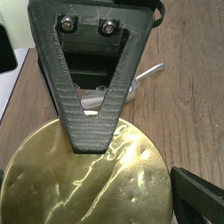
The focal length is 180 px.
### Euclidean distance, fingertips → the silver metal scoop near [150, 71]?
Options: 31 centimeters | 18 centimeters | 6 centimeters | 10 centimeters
31 centimeters

